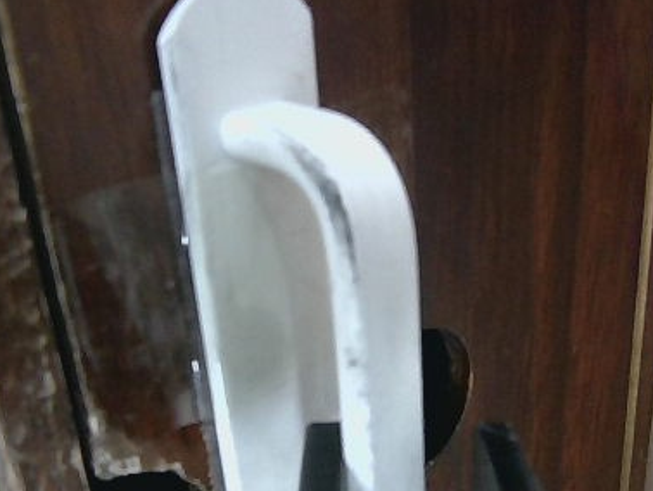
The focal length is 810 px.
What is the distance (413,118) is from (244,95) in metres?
0.048

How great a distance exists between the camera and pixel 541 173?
0.671 feet

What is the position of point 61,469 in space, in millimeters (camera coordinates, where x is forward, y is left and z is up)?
(135, 44, -37)

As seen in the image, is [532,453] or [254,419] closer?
[254,419]

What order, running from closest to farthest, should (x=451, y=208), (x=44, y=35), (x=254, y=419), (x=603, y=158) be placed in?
(x=44, y=35)
(x=254, y=419)
(x=451, y=208)
(x=603, y=158)

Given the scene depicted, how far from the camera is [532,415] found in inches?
9.04

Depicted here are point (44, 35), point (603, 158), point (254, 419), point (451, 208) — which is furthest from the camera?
point (603, 158)

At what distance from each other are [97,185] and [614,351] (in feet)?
0.587

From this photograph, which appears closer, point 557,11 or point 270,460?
point 270,460

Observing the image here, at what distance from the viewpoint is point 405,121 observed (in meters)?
0.169

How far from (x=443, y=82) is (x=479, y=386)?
8.2 centimetres

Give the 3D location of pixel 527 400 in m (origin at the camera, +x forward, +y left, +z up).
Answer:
(0.226, -0.057, -0.044)

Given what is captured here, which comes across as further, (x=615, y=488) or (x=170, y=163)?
(x=615, y=488)

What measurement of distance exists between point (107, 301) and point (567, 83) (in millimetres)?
128

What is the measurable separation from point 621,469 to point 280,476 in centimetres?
16.0

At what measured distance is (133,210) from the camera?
13.3 cm

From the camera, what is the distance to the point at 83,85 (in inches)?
4.85

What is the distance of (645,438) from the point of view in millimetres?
276

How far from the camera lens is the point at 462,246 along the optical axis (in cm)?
19.1

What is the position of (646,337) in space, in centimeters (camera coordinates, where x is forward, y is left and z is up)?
(25.9, -10.5, -3.0)

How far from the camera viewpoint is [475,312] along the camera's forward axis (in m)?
0.201

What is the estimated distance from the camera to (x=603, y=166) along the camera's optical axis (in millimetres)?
221

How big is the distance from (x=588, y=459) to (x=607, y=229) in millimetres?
78
